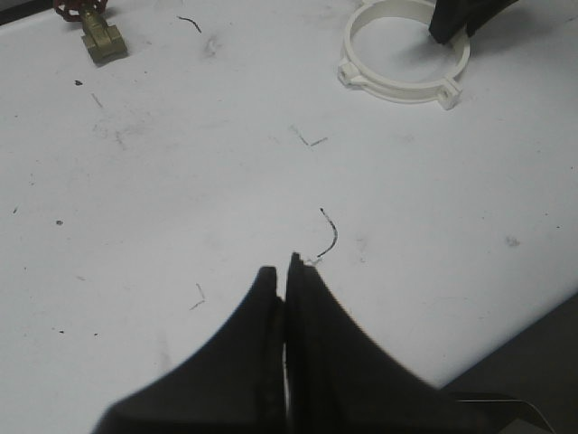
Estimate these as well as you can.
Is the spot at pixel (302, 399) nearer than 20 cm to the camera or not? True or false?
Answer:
True.
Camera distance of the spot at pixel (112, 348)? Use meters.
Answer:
0.304 m.
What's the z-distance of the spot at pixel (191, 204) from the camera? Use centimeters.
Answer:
35.8 cm.
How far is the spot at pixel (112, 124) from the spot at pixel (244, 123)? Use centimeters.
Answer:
11.7 cm.
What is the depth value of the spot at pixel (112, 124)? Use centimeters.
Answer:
39.6 cm.
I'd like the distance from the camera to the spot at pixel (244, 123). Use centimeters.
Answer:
39.9 cm.
